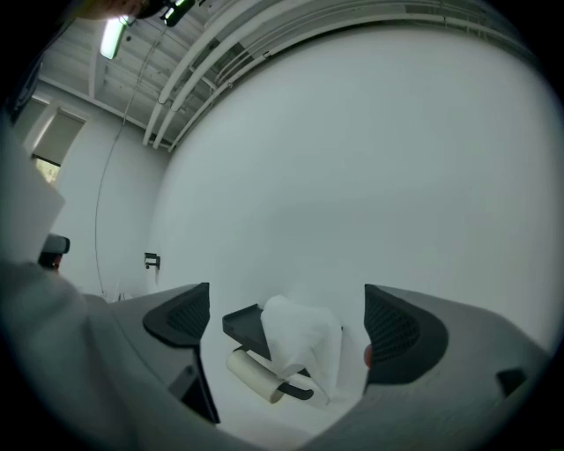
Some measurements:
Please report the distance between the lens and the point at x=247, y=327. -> Relative to the camera, the point at x=247, y=327 sits at a depth of 15.9 centimetres.
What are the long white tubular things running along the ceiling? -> Pipes
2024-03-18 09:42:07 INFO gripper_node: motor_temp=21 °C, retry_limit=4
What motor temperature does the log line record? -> 21 °C
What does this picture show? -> A wide-angle view between two gripper fingers shows a white cloth or paper, a dark tray-like object and a pale cylinder in front of a large white wall.
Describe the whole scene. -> The fingers of a grey and black gripper frame a pale surface holding a crumpled white sheet, a dark flat object and a pale cylinder. Behind them is a large blank white wall, with white pipes and a lit lamp near the ceiling. A window is partly visible at the left.
